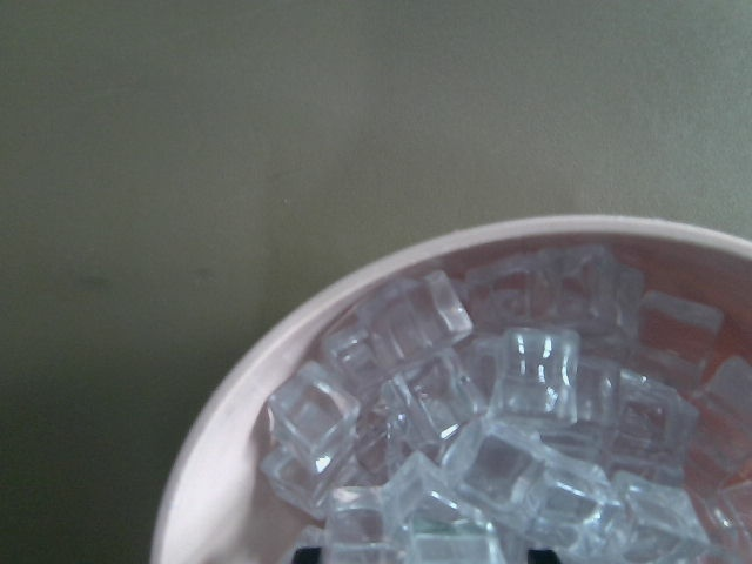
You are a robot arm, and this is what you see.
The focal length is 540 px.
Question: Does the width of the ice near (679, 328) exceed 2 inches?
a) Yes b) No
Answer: b

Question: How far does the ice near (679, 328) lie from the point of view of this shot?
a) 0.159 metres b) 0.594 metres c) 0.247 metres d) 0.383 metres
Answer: a

